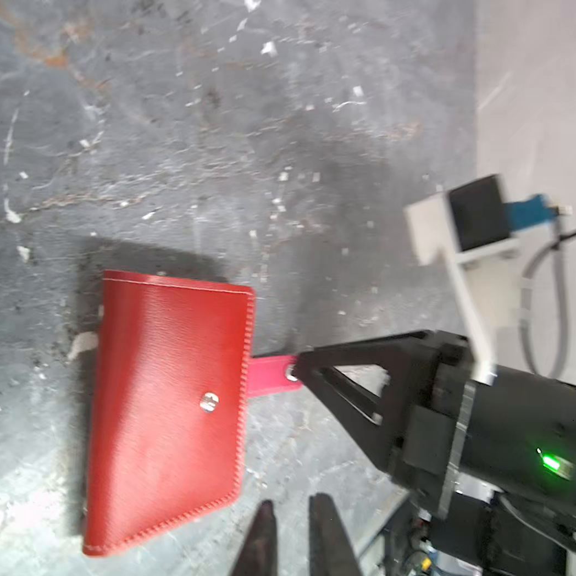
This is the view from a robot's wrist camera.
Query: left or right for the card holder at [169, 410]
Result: left
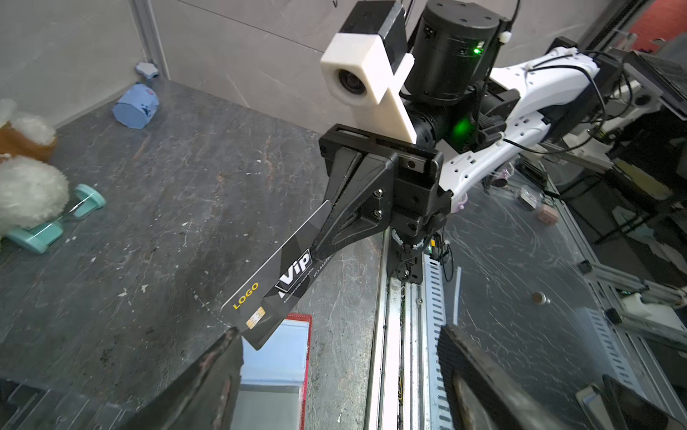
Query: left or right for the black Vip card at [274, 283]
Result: left
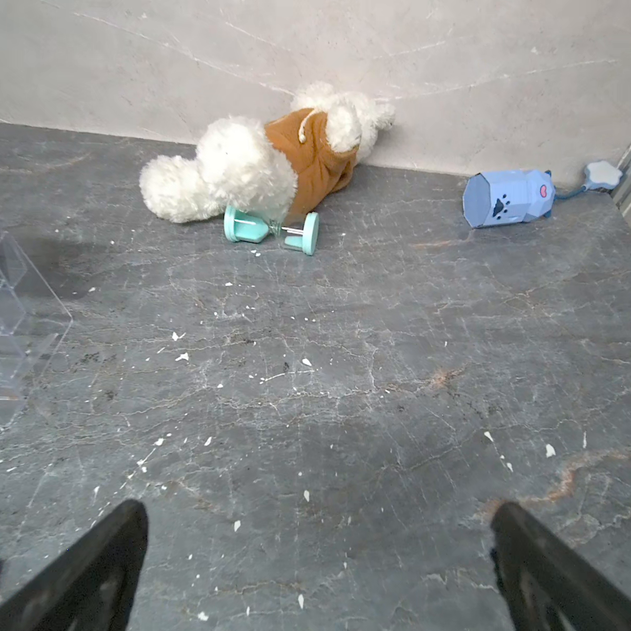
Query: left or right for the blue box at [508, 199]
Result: right
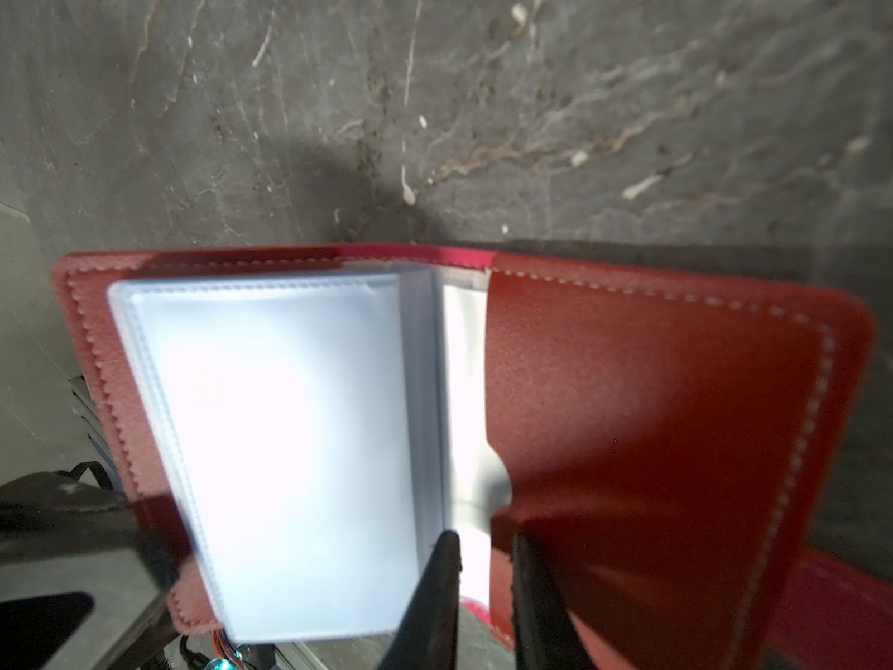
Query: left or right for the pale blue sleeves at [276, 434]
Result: left
